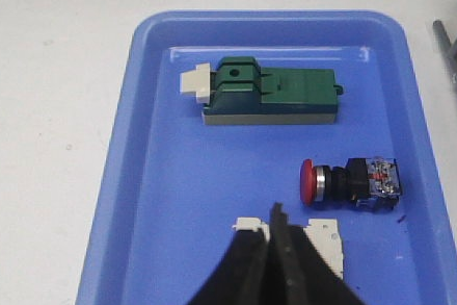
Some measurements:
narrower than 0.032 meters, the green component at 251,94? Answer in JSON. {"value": false}
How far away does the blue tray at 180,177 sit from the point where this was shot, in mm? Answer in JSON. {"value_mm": 427}
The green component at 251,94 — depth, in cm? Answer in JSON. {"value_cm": 42.6}
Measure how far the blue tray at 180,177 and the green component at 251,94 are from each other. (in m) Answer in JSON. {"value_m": 0.092}
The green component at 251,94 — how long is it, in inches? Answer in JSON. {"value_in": 4.5}
